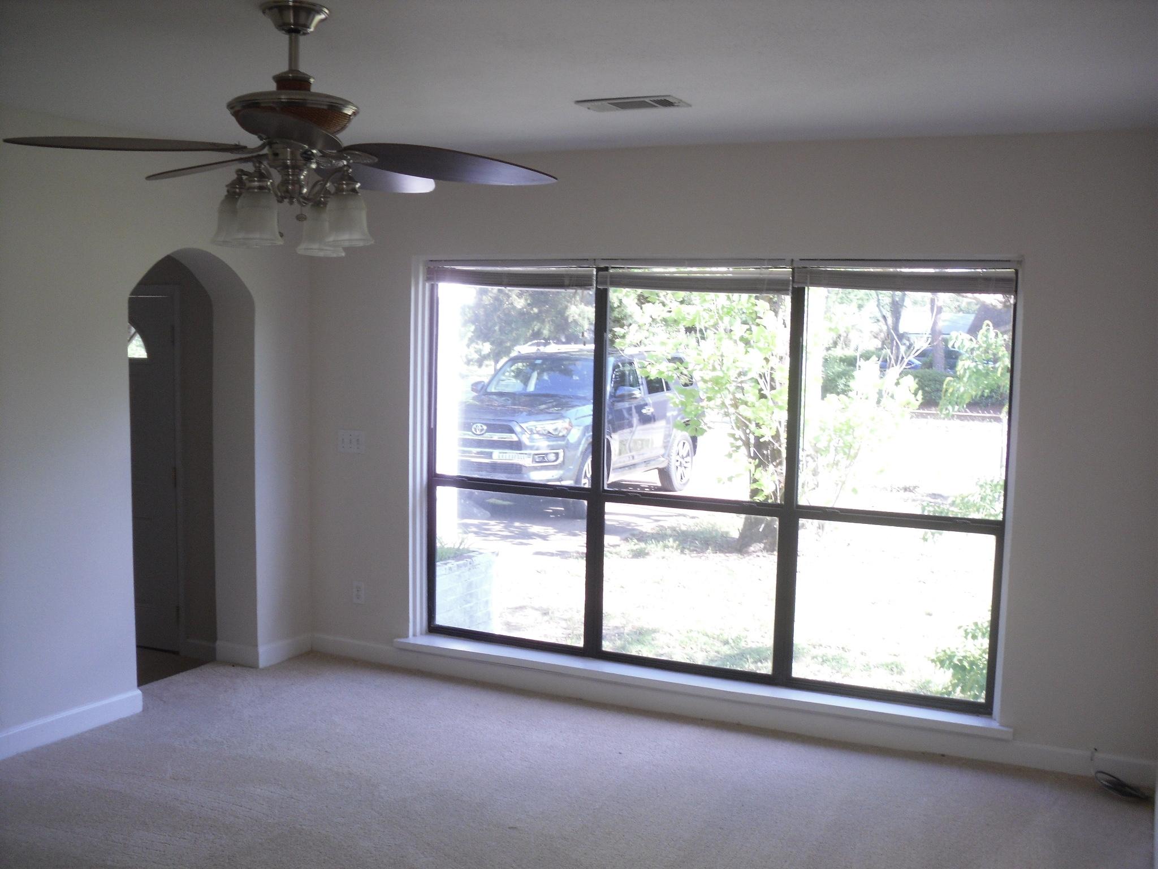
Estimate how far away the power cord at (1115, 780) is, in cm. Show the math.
Opposite edges: (1091, 749), (1151, 799)
Physical span: about 28.6 cm
Apparent span = sqrt((1151 - 1091)^2 + (799 - 749)^2) = 78 px
Focal length: about 1170 px
Depth = focal length * physical span / apparent span = 1170 * 28.6 / 78 = 429.0 cm
